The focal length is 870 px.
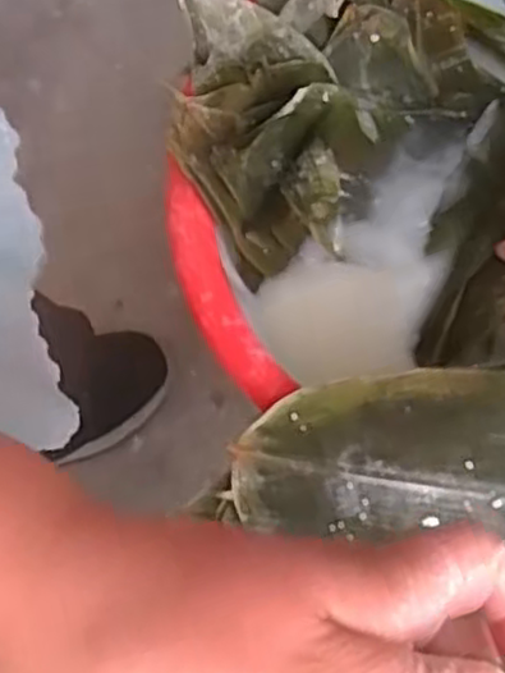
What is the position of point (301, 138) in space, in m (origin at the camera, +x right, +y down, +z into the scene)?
(0.029, -0.120, 0.519)

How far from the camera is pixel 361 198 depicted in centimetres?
53.2

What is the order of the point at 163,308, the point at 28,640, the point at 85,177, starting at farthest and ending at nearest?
the point at 85,177 > the point at 163,308 > the point at 28,640

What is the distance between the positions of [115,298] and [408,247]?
39.3 centimetres

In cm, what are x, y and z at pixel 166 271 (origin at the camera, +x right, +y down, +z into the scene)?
(-8.1, -6.3, 84.2)

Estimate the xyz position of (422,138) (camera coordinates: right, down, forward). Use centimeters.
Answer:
(10.8, -12.5, 53.6)

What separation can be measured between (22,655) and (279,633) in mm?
61

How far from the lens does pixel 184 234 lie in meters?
0.451

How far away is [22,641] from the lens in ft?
0.716

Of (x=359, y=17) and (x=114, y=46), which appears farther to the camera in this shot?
(x=114, y=46)

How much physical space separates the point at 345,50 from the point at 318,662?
0.384 metres

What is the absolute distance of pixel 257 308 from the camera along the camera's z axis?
51.6cm

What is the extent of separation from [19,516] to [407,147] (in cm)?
38.4

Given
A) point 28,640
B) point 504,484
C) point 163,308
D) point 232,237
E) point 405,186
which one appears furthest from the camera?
point 163,308

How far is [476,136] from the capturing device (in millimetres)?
532

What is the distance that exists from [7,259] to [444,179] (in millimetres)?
276

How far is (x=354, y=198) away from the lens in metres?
0.532

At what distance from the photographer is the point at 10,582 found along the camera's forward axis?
0.713ft

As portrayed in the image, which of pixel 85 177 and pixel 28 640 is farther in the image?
pixel 85 177

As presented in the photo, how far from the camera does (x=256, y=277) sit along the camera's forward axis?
20.45 inches

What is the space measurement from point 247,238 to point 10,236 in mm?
152

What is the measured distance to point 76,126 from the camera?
95.4cm

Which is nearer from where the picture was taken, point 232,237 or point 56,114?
point 232,237
